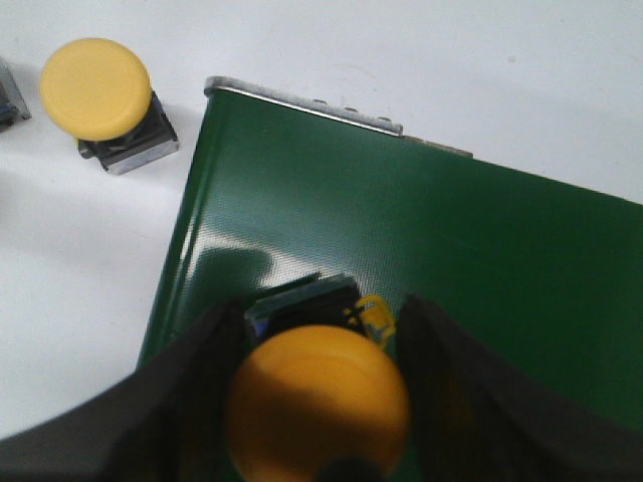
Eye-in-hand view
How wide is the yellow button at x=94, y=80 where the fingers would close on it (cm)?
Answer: 3.8 cm
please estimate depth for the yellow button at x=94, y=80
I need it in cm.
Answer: 18.1 cm
